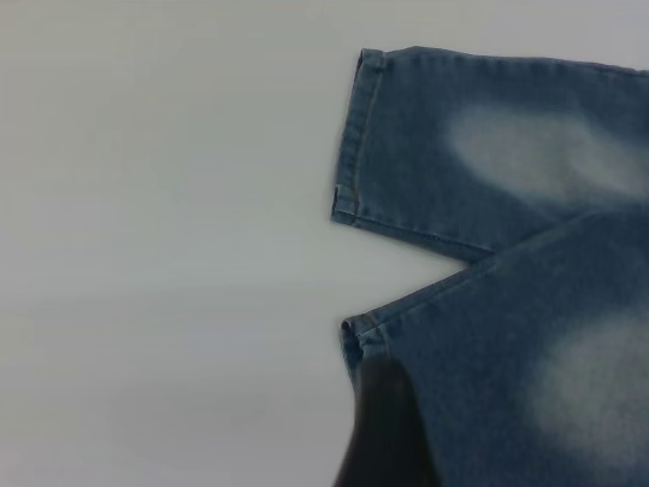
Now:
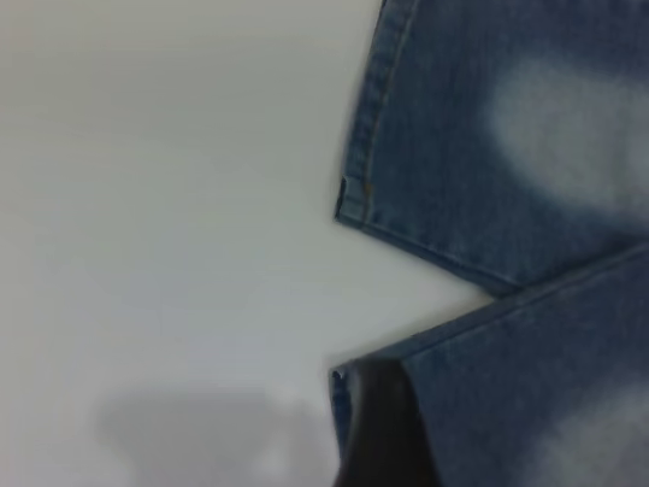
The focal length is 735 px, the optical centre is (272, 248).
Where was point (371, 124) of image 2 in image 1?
[354, 153]
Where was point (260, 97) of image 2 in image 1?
[263, 143]
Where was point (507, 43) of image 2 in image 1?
[454, 96]
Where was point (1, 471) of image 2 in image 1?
[47, 422]
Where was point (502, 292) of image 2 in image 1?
[480, 257]
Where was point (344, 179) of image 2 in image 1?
[336, 187]
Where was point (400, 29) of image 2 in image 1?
[369, 94]
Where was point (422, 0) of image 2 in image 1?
[383, 76]
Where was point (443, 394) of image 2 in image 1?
[442, 336]
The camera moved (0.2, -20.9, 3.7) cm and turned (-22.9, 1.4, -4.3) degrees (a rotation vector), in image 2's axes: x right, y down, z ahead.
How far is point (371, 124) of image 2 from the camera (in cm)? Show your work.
Same point in image 1: (354, 153)
Lens distortion: small
With the camera's turn undone = (354, 153) rotated by (22.9, -1.4, 4.3) degrees = (366, -173)
Disparity in y = -173 - 124 = -297 px
Pixels from centre = -173 - 248 = -421 px
Depth = (focal length × move down - pixels from centre × move ahead) / disparity = (735 × (-20.9) - (-421) × 3.7) / (-297) = (-15361.5 - (-1557.7)) / (-297) = -13803.8 / (-297) = 46.5 cm
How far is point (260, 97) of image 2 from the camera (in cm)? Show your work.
Same point in image 1: (263, 143)
Lens distortion: small
With the camera's turn undone = (263, 143) rotated by (22.9, -1.4, 4.3) degrees = (263, -195)
Disparity in y = -195 - 97 = -292 px
Pixels from centre = -195 - 248 = -443 px
Depth = (focal length × move down - pixels from centre × move ahead) / disparity = (735 × (-20.9) - (-443) × 3.7) / (-292) = (-15361.5 - (-1639.1)) / (-292) = -13722.4 / (-292) = 47.0 cm
